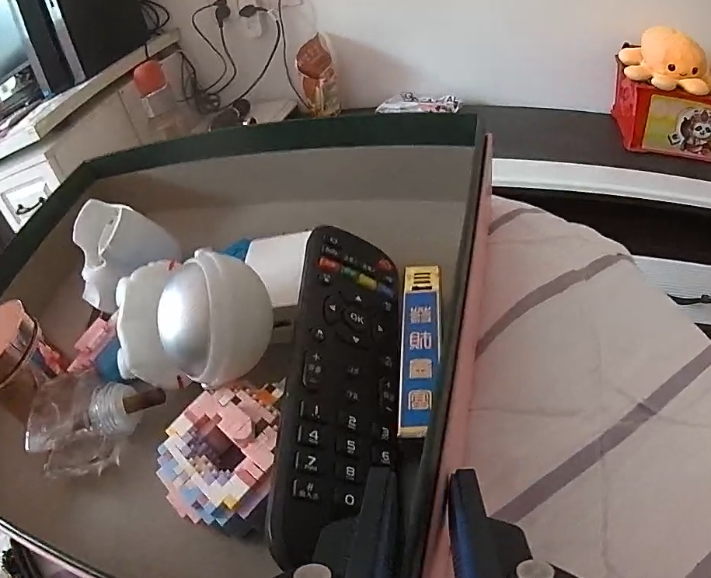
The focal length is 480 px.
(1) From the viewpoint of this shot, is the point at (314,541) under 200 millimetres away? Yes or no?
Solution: Yes.
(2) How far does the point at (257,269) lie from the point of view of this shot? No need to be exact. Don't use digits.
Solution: Two hundred fifteen millimetres.
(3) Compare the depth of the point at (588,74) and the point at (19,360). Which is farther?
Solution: The point at (588,74).
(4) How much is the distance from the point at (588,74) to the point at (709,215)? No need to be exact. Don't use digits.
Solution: Four hundred sixty-four millimetres.
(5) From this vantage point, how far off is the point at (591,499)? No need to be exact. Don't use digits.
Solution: One hundred thirty-four millimetres.
